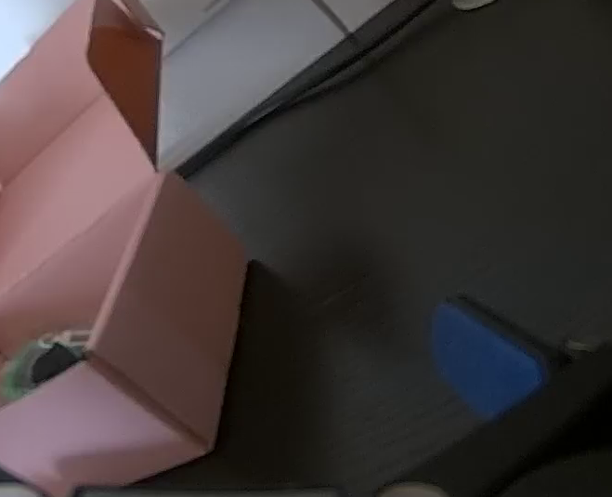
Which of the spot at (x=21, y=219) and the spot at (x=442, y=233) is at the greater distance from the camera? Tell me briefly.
Farther: the spot at (x=21, y=219)
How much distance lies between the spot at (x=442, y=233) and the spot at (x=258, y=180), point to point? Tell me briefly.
Around 16.7 cm.
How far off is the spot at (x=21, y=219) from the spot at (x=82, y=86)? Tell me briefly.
That's roughly 8.6 cm.
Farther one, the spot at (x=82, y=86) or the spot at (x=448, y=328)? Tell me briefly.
That's the spot at (x=82, y=86).
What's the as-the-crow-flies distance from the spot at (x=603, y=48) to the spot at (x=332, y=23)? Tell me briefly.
25.0 cm or so.
